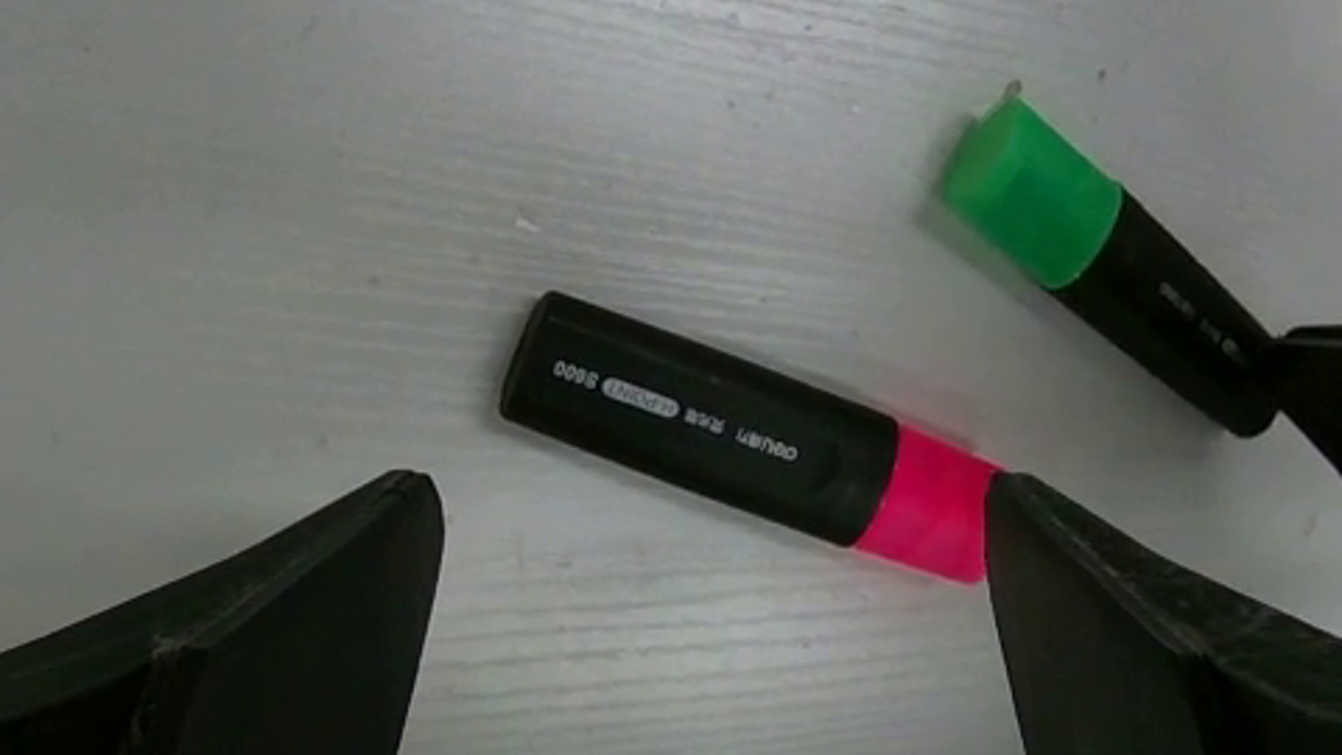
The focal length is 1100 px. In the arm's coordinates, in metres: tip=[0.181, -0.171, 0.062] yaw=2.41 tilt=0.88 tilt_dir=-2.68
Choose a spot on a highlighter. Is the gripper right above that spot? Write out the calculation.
Highlighter: pixel (691, 415)
Going straight down, the gripper lands at: (610, 444)
Offset right in the picture ≈ 0.015 m
Offset up in the picture ≈ 0.004 m
Picture right, in the arm's axes = (cos(yaw), sin(yaw)) = (cos(2.41), sin(2.41)) = (-0.744, 0.668)
Picture up, in the arm's axes = (-sin(yaw), cos(yaw)) = (-0.668, -0.744)
Move = offset right * picture right + offset up * picture up = 0.015 * (-0.744, 0.668) + 0.004 * (-0.668, -0.744) = (-0.014, 0.007) m
Target = tip + move = (0.181, -0.171) + (-0.014, 0.007) = (0.167, -0.164) m
Distance to move = sqrt((-0.014)^2 + 0.007^2) = 0.016 m
Lined up (within 0.02 m)? 0.016 < 0.02, so yes
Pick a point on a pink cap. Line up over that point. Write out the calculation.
Pink cap: pixel (926, 527)
Going straight down, the gripper lands at: (610, 444)
Offset right in the picture ≈ 0.063 m
Offset up in the picture ≈ -0.020 m
Picture right, in the arm's axes = (cos(yaw), sin(yaw)) = (cos(2.41), sin(2.41)) = (-0.744, 0.668)
Picture up, in the arm's axes = (-sin(yaw), cos(yaw)) = (-0.668, -0.744)
Move = offset right * picture right + offset up * picture up = 0.063 * (-0.744, 0.668) + (-0.020) * (-0.668, -0.744) = (-0.034, 0.057) m
Target = tip + move = (0.181, -0.171) + (-0.034, 0.057) = (0.147, -0.114) m
Distance to move = sqrt((-0.034)^2 + 0.057^2) = 0.066 m
Already lined up (within 0.02 m)? 0.066 >= 0.02, so no
